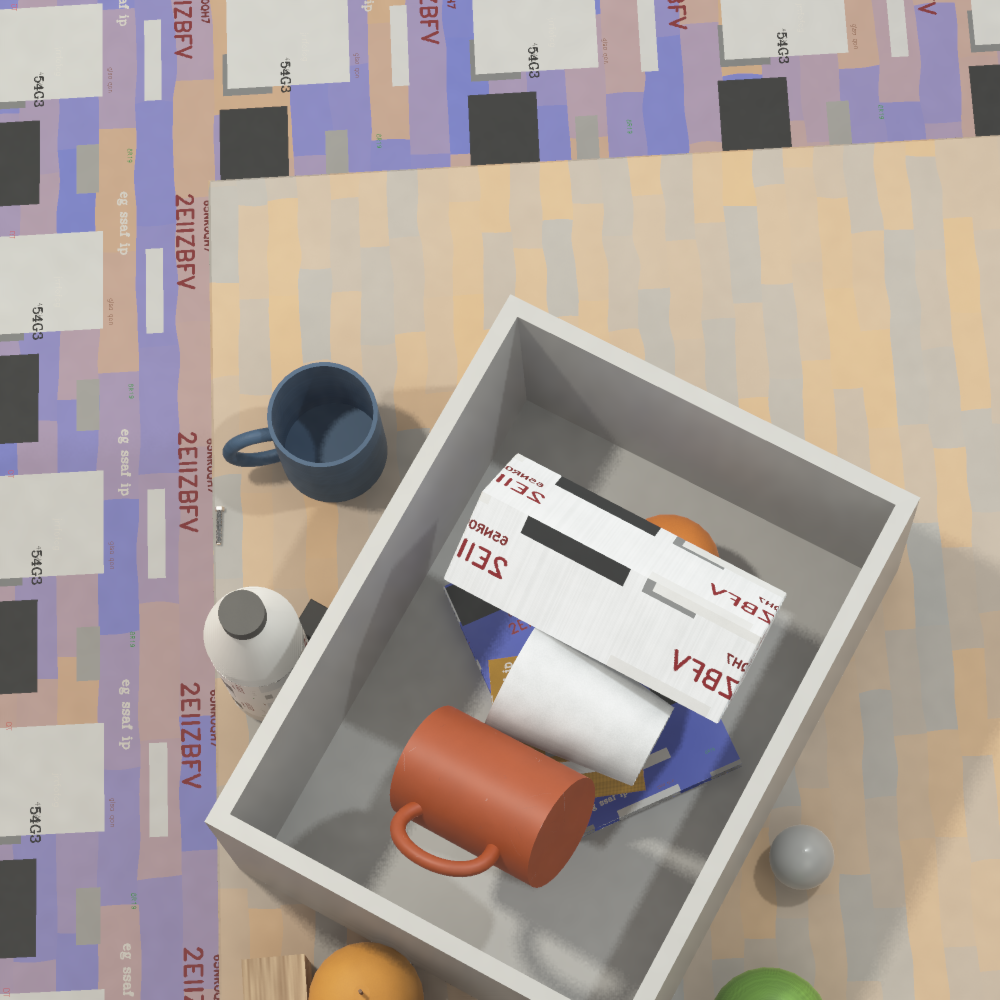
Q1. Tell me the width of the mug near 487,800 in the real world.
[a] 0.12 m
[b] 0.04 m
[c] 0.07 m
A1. [a]

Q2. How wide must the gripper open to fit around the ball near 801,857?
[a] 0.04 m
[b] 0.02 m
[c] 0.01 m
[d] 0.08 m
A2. [a]

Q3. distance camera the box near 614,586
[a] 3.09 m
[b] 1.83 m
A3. [b]

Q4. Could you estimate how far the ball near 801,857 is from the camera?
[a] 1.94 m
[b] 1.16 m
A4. [a]

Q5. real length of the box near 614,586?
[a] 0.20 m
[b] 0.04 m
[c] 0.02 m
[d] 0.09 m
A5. [a]

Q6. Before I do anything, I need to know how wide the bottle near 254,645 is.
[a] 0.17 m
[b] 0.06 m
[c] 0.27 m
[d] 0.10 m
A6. [b]

